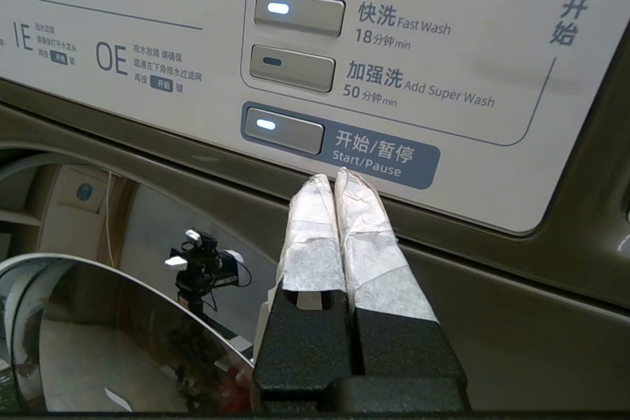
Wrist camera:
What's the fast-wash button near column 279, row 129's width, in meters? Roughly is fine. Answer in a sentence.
The span of the fast-wash button near column 279, row 129 from edge to edge is 0.01 meters.

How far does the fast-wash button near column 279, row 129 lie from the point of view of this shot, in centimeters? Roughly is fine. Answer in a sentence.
The fast-wash button near column 279, row 129 appears at a camera distance of 15 centimeters.

